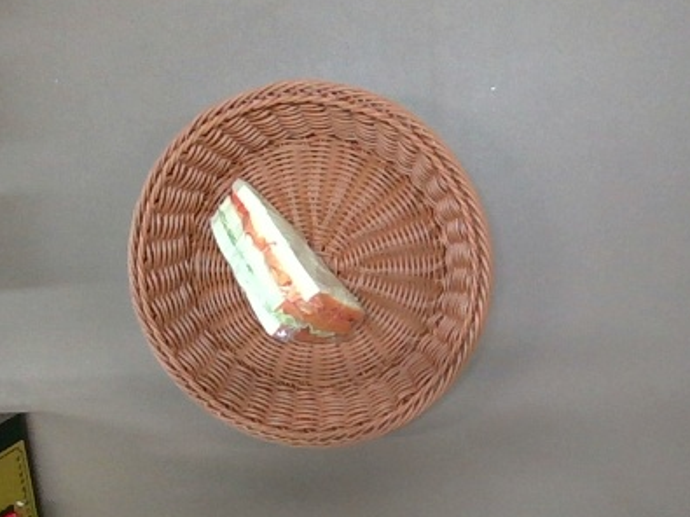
Estimate the reddish-brown wicker basket's real width, not how big it looks in the image. Round it. Write numbers in words.
Twenty-nine centimetres.

which is nearer, the sandwich or the reddish-brown wicker basket
The sandwich.

